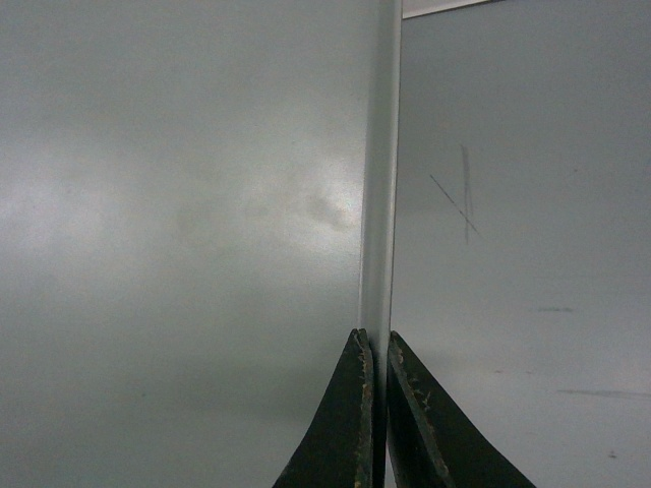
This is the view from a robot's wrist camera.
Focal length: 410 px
the silver tray at pixel (184, 225) depth estimate	4.8 inches
the surface at (87, 331) depth estimate	4.7 inches
the surface at (346, 319) depth estimate	4.3 inches
the surface at (159, 447) depth estimate	4.6 inches
the surface at (28, 376) depth estimate	4.9 inches
the surface at (179, 155) depth estimate	5.0 inches
the surface at (167, 259) range from camera	4.8 inches
